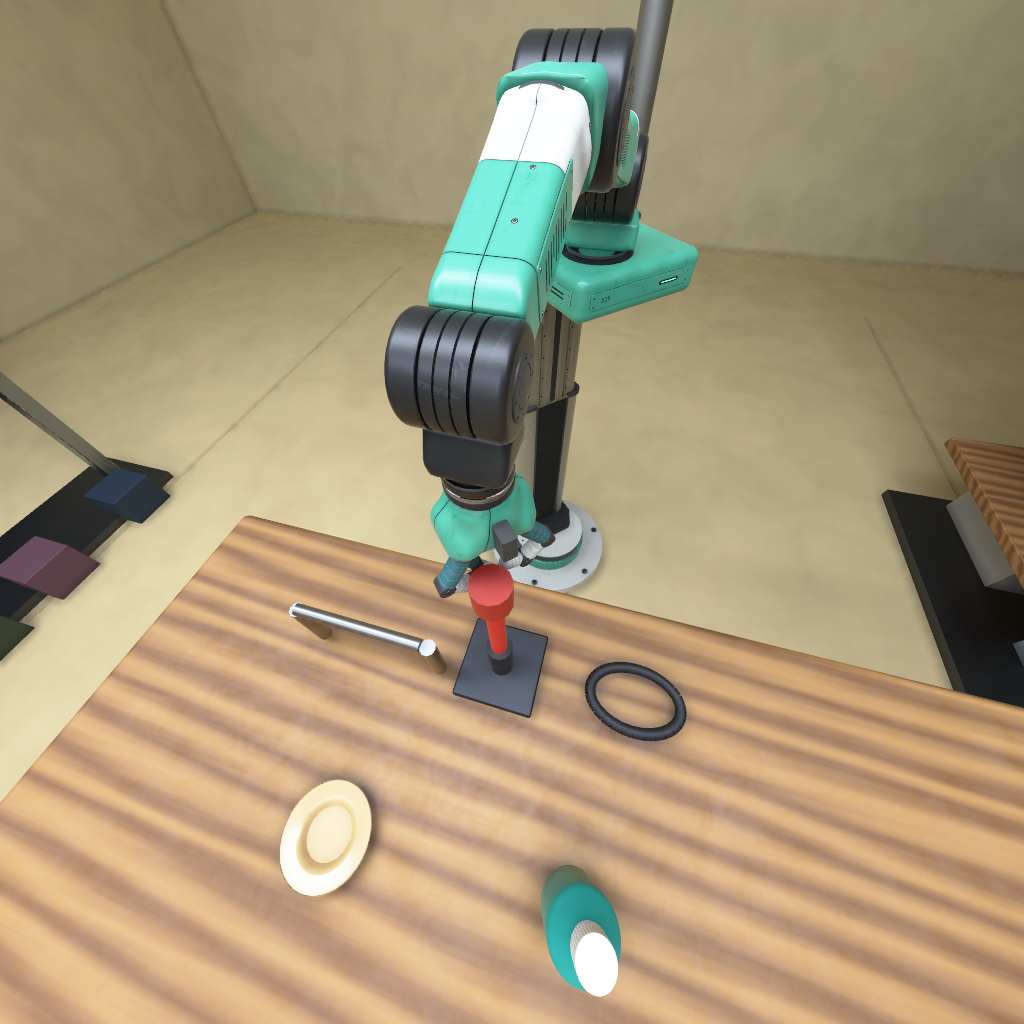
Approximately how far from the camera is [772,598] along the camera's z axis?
154.3cm

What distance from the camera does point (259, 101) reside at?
3.668 m

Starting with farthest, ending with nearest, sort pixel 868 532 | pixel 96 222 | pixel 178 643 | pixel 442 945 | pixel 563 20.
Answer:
pixel 96 222, pixel 563 20, pixel 868 532, pixel 178 643, pixel 442 945

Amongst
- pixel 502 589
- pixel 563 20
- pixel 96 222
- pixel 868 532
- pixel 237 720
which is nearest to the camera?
pixel 502 589

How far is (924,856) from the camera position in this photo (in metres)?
0.455

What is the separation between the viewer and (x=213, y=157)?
12.907 feet

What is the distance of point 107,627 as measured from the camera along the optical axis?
1522 millimetres

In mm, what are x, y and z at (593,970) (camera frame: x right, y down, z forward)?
(61, 342, 284)

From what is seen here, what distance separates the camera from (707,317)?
2.866m

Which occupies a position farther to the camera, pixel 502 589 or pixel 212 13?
pixel 212 13

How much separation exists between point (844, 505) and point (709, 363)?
121.5 cm

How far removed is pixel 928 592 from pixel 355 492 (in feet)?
8.205

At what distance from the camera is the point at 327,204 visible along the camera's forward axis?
13.870 feet

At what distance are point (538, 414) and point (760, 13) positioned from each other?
12.192 ft

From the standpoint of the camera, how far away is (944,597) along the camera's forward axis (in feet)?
4.889

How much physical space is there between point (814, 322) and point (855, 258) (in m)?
1.332

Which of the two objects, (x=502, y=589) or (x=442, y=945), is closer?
(x=502, y=589)

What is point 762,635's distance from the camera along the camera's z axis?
145.6 cm

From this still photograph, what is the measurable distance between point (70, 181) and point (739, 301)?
5.360 m

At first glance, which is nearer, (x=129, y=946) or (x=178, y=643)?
(x=129, y=946)

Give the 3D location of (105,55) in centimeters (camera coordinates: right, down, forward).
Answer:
(-324.9, -364.9, 304.3)

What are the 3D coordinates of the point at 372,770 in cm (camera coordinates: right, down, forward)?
(-18.9, 35.0, 51.6)

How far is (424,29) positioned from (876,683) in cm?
491.5
